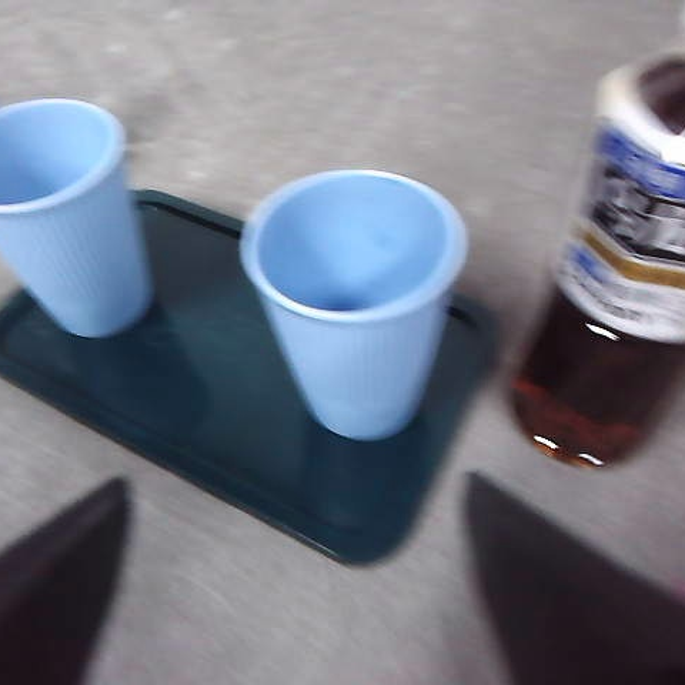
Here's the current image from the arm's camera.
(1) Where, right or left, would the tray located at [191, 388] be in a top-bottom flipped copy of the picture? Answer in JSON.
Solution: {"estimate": "left"}
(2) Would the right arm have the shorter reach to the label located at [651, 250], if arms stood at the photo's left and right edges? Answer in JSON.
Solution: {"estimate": "yes"}
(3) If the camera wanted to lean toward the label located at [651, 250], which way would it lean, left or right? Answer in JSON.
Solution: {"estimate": "right"}
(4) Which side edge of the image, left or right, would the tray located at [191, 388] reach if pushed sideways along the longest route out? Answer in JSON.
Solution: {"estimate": "right"}
